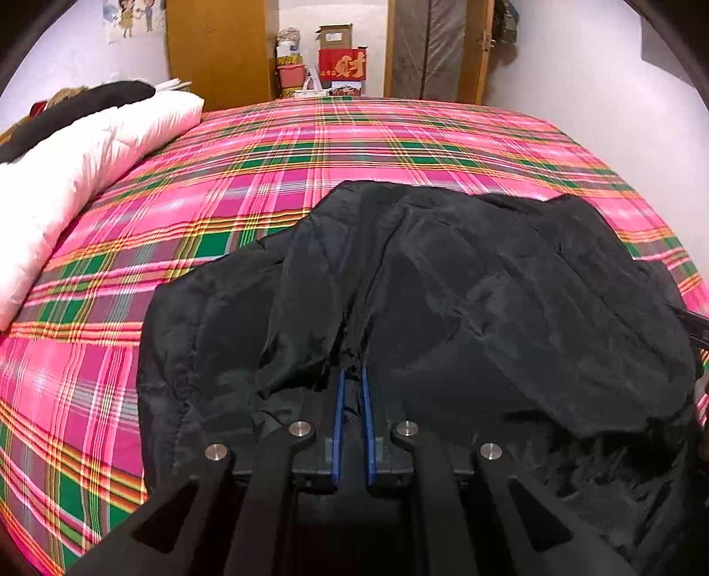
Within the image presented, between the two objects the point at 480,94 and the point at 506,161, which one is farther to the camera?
the point at 480,94

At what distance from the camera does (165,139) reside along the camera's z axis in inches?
21.30

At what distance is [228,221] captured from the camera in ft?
0.891

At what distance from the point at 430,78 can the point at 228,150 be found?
2777 mm

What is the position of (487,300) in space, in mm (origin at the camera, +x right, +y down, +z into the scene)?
(74, -2, 134)

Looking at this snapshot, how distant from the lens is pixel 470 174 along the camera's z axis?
36.0 cm

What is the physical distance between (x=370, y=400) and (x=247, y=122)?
0.803 metres

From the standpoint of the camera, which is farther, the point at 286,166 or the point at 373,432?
the point at 286,166

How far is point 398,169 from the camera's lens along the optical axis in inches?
13.98

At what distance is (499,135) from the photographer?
0.548 m

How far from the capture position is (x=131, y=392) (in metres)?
0.152

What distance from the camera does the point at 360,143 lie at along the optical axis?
430 mm

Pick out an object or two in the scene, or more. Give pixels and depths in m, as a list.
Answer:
- plaid bed (309, 146): 0.419 m
- black jacket (443, 288): 0.135 m

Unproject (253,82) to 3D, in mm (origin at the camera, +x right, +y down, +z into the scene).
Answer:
(-715, -1635, 1425)

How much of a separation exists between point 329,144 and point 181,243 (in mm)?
315

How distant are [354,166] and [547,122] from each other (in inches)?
37.13

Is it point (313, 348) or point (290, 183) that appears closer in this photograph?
point (313, 348)

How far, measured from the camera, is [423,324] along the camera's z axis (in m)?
0.128
